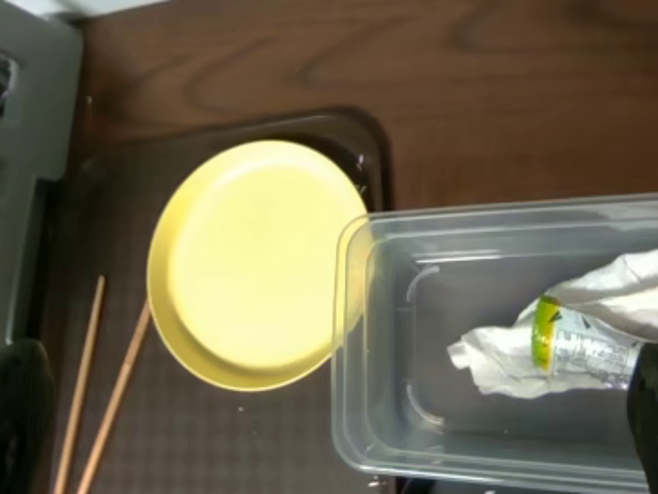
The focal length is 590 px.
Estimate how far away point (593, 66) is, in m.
0.412
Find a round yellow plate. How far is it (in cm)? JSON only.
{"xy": [263, 207], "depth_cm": 46.5}
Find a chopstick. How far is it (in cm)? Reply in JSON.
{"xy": [94, 315], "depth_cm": 48.9}
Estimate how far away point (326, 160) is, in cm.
44.0
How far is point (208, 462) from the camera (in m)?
0.421
